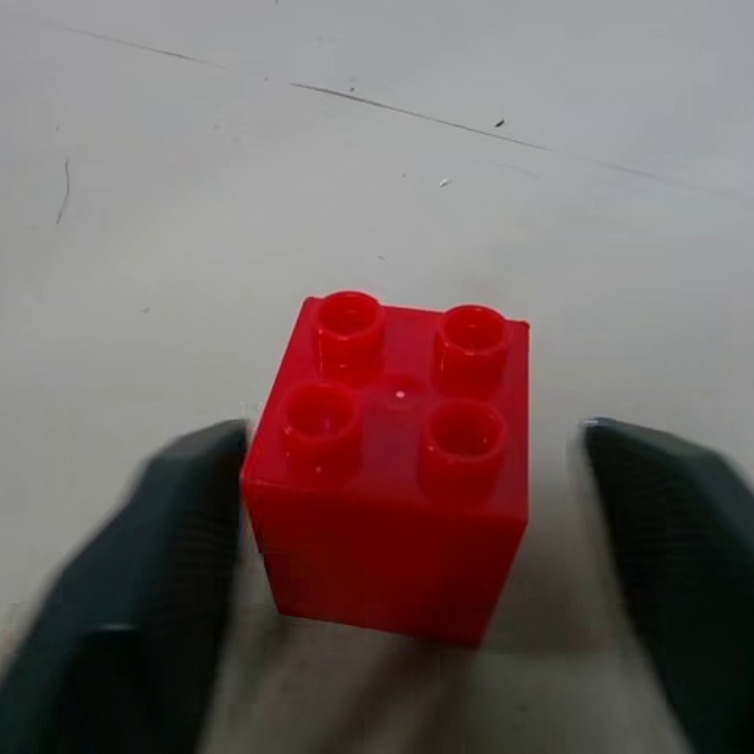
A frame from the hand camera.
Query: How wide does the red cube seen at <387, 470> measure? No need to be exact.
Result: 32 millimetres.
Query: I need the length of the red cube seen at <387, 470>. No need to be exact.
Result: 46 millimetres.
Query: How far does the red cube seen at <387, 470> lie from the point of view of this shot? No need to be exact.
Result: 70 millimetres.
